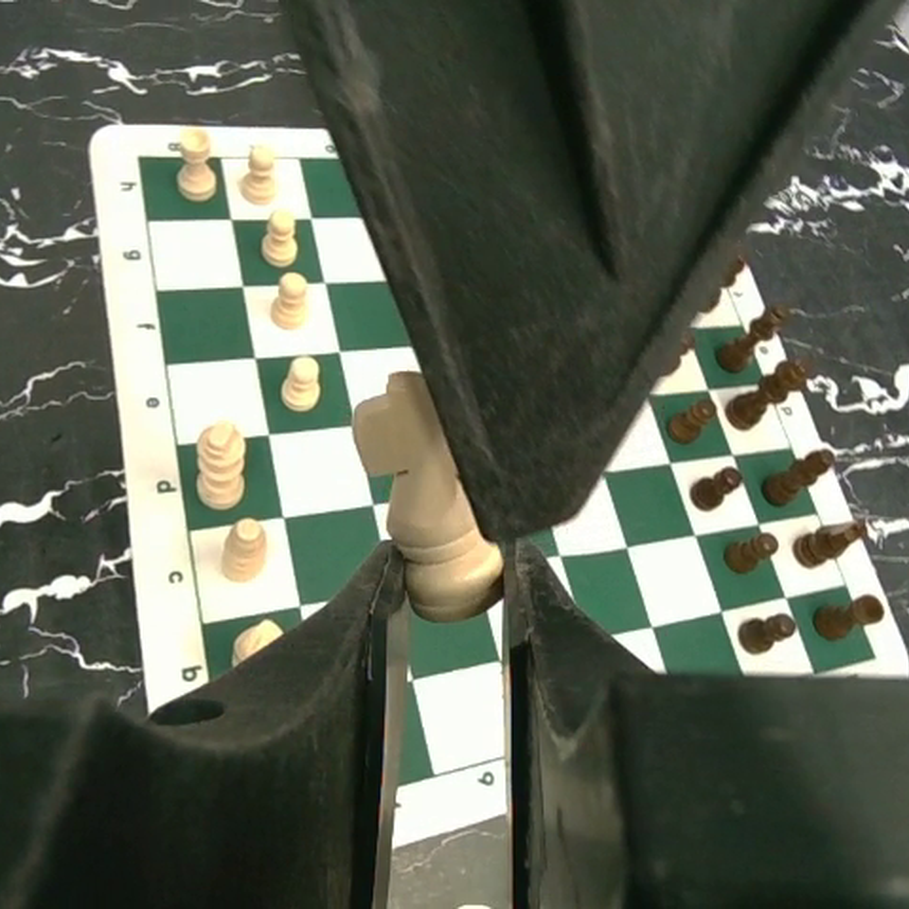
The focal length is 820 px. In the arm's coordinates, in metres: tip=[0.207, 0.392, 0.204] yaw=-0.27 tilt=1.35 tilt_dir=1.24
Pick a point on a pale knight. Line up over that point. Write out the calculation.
Pale knight: pixel (423, 497)
Spot straight below the gripper: (456, 560)
Gap right in the picture ≈ -0.012 m
Gap up in the picture ≈ 0.000 m
Picture right, in the arm's axes = (cos(yaw), sin(yaw)) = (cos(-0.27), sin(-0.27)) = (0.964, -0.267)
Picture up, in the arm's axes = (-sin(yaw), cos(yaw)) = (0.267, 0.964)
Move = gap right · picture right + gap up · picture up = -0.012 · (0.964, -0.267) + 0.000 · (0.267, 0.964) = (-0.012, 0.003) m
New position = tip + move = (0.207, 0.392) + (-0.012, 0.003) = (0.195, 0.395) m
Distance to move = √((-0.012)² + 0.003²) = 0.012 m
Lined up already (within 0.02 m)? 0.012 < 0.02, so yes
